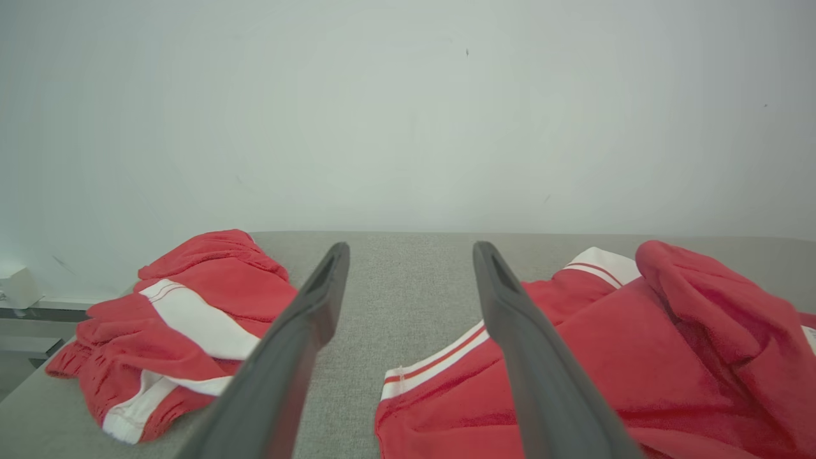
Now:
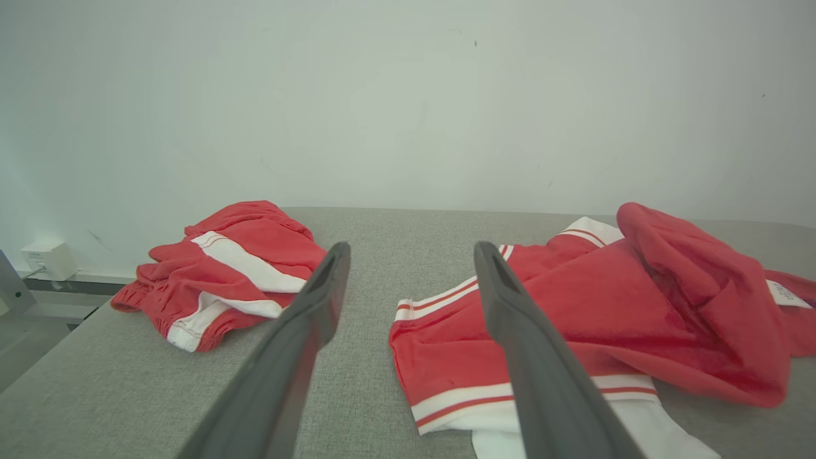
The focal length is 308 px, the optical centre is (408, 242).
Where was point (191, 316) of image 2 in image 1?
[131, 400]
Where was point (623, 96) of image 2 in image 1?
[623, 108]
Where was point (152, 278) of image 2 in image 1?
[93, 341]
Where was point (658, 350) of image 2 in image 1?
[692, 424]
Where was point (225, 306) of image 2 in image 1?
[174, 384]
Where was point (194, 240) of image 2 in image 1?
[143, 291]
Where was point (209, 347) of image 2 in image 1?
[155, 435]
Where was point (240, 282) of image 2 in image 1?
[190, 357]
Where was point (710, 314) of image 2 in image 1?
[749, 378]
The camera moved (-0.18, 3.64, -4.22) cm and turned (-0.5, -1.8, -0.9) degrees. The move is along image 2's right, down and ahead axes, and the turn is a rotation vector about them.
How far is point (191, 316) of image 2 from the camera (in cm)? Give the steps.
In image 1: (131, 400)
Lens distortion: too large to triangulate
Depth ≈ 22.3 cm
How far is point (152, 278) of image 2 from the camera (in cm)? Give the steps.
In image 1: (93, 341)
Lens distortion: too large to triangulate
Depth ≈ 26.8 cm
